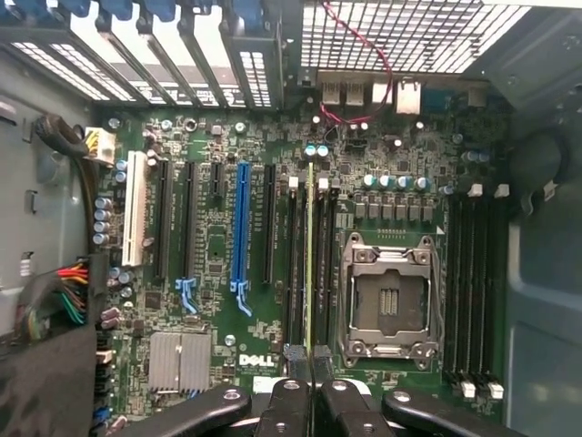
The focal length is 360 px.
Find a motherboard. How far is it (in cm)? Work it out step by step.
Position in the image: (259, 234)
Edge pixels: (111, 258), (503, 258)
Span in pixels = 503 - 111 = 392 px
Physical span ≈ 30.4 cm
Depth = focal length · physical span / span in pixels = 360 · 30.4 / 392 = 27.9 cm
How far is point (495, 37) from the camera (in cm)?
19.9
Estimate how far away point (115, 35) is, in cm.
17.9
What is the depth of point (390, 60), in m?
0.231
